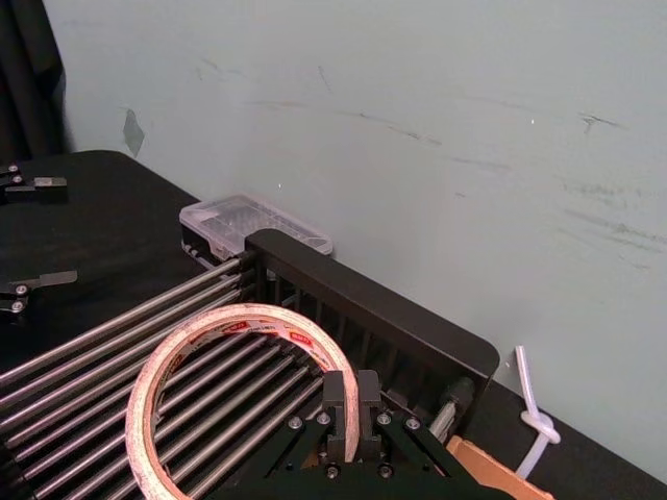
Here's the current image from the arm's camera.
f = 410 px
<question>The surface at 626,214: less than 8 inches from camera?</question>
<answer>No.</answer>
<question>How far back from the lens is the surface at 418,30?</question>
<answer>~11.7 inches.</answer>
<question>Give me the depth of the surface at 476,284.</question>
<answer>~13.4 inches.</answer>
<question>Find the depth of the surface at 461,289.</question>
<answer>~13.8 inches.</answer>
<question>Is the surface at 101,307 further away from the camera than the surface at 62,89?</question>
<answer>No.</answer>
<question>Let me know the depth of the surface at 469,216.</question>
<answer>~12.7 inches.</answer>
<question>Say how far the surface at 101,307 is from the surface at 62,89.</question>
<answer>~25.2 inches.</answer>
<question>What is the Euclidean distance between the surface at 476,284 and the surface at 626,214?</question>
<answer>~4.7 inches.</answer>
